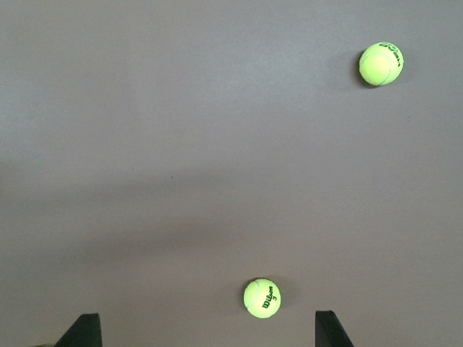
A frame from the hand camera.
range to the ball seen at x=382, y=60 (mm) ... 560
object width the ball seen at x=382, y=60 (mm) ... 66
